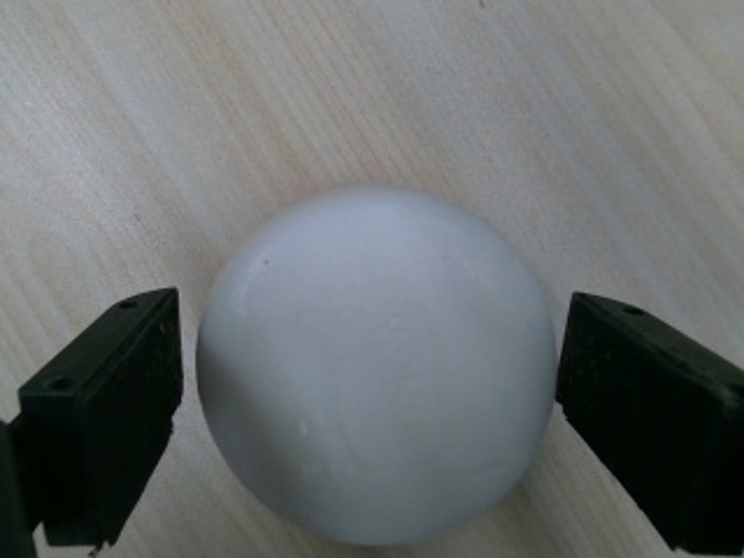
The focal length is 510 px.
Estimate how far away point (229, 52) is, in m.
0.117
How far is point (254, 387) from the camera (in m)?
0.087
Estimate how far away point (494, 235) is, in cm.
9.0
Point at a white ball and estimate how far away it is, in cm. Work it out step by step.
Pixel: (377, 359)
Edge pixels: (198, 365), (554, 365)
Size in pixels = 554 − 198 = 356 px
True size ≈ 6.3 cm
Depth = focal length × true size / size in pixels = 510 × 6.3 / 356 = 9.0 cm
